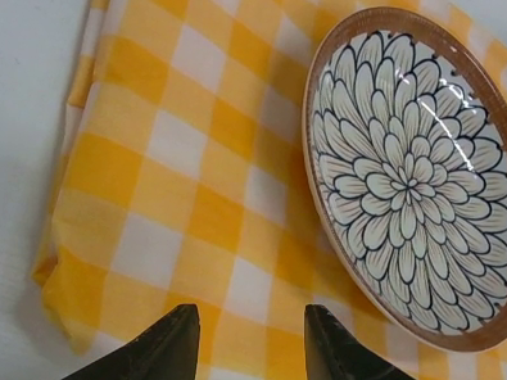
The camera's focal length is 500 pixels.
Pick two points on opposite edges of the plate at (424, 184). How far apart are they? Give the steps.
Actual span ≈ 19.9 cm
Opposite edges: (346, 19), (499, 341)
Apparent span = sqrt((499 - 346)^2 + (341 - 19)^2) = 357 px
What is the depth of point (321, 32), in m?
0.30
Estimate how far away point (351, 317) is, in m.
0.27
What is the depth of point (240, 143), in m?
0.24
